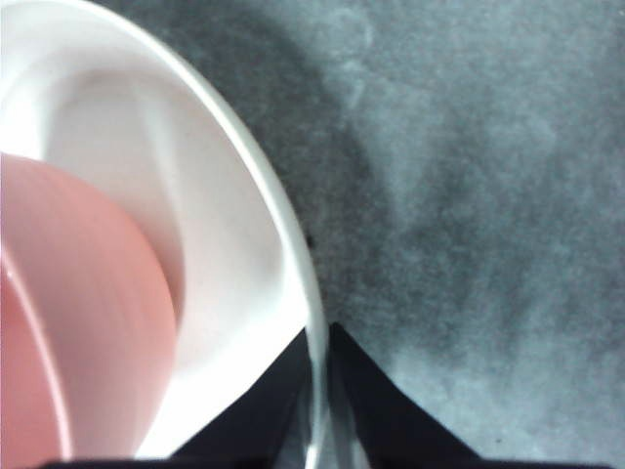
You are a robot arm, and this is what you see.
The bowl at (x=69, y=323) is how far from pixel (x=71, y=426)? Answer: 22 millimetres
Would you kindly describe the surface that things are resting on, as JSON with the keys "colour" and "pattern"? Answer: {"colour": "grey", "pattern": "mottled"}
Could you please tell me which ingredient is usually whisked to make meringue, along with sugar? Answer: Egg whites.
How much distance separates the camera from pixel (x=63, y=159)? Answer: 160 millimetres
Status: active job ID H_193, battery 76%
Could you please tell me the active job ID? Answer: H_193
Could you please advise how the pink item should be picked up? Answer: Gently, by its rim.
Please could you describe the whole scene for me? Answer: A pink, rounded, cup-like item sits in a white dish at the left, on a mottled grey surface. The dark tips of a gripper reach in from the bottom, close to the rim of the dish. The rest of the surface, to the right, looks mostly clear.
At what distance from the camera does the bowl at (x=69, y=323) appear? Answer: 96 millimetres
